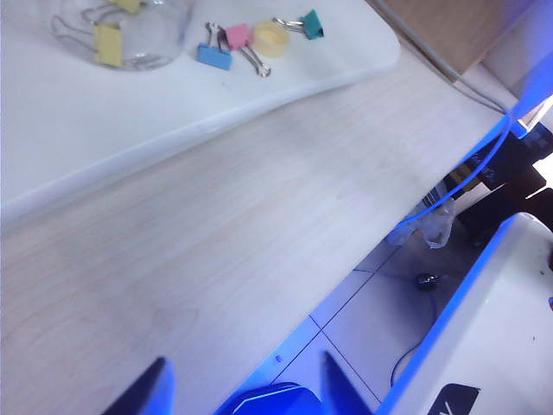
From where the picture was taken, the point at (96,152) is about 234 millimetres away.
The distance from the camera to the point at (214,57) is 303 millimetres.
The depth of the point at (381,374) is 1112 millimetres.
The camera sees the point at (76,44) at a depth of 262 millimetres.
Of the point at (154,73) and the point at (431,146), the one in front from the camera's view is the point at (154,73).
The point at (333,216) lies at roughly 362 millimetres from the camera.
